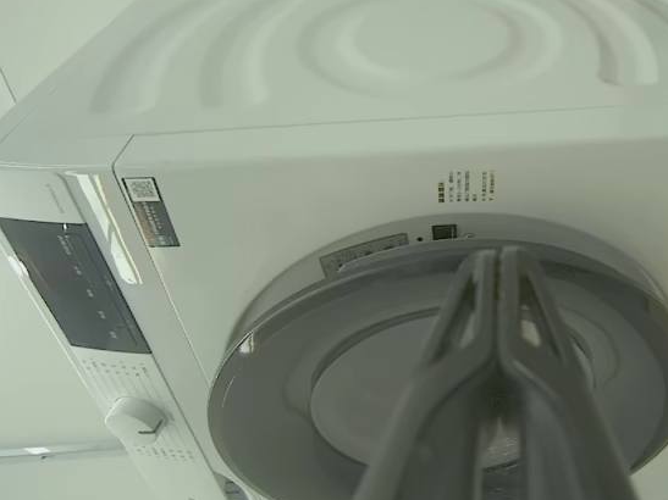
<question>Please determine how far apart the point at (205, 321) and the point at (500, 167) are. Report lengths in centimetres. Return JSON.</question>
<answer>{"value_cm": 28.2}</answer>
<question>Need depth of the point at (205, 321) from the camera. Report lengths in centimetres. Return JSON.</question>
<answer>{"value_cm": 56.2}</answer>
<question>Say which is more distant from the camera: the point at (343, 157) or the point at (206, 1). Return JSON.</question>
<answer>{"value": "point at (206, 1)"}</answer>
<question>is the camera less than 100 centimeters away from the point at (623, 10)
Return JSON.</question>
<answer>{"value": true}</answer>
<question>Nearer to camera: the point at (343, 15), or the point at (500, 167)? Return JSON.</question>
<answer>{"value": "point at (500, 167)"}</answer>
